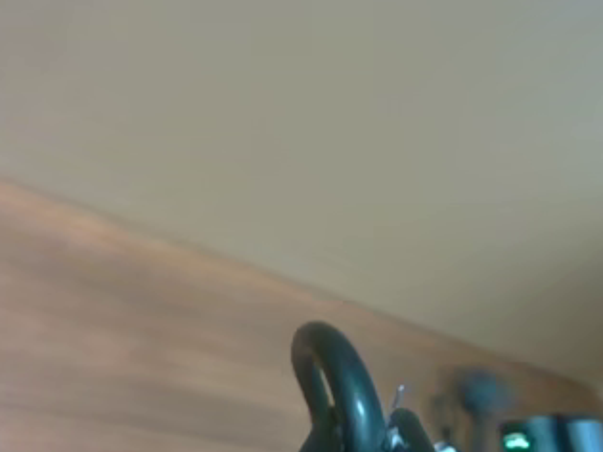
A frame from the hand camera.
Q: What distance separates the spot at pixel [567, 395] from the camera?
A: The depth is 996 millimetres.
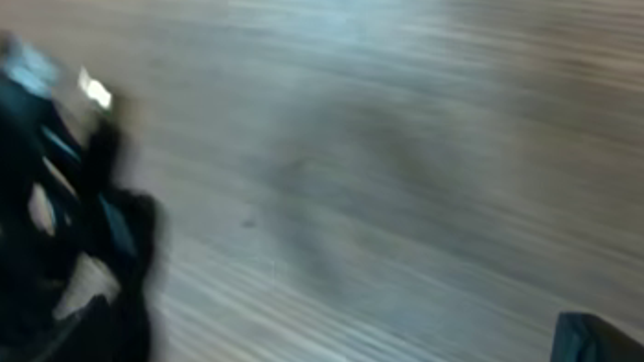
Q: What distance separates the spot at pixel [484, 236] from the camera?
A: The depth is 246 millimetres.
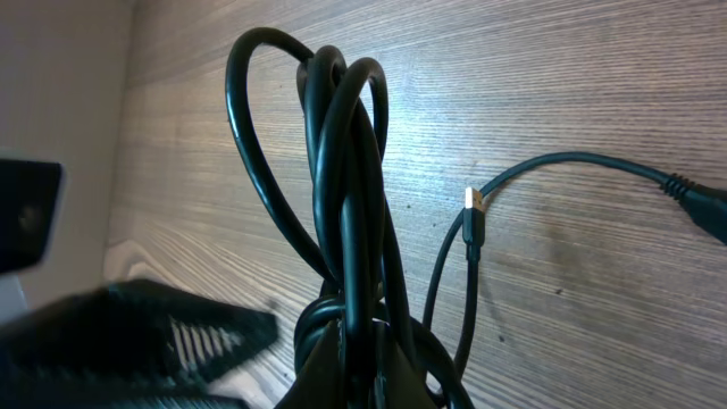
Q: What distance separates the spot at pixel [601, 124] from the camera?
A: The depth is 214 millimetres.
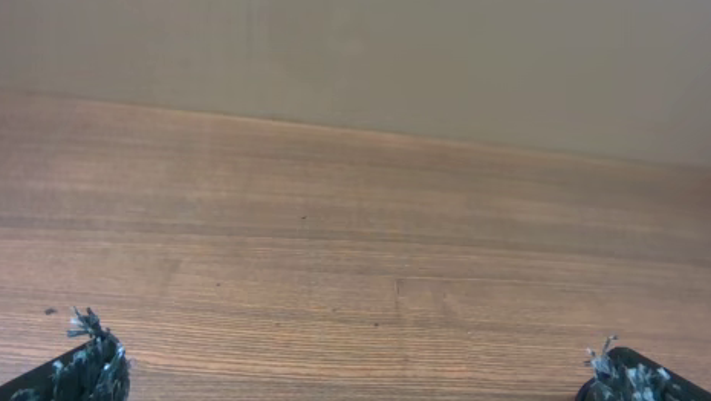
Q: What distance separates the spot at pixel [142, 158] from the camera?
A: The depth is 491 millimetres.
